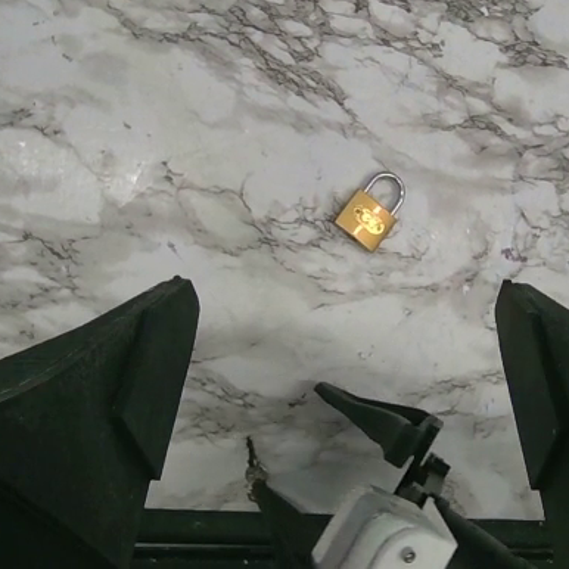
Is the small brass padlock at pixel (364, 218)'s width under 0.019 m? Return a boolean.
false
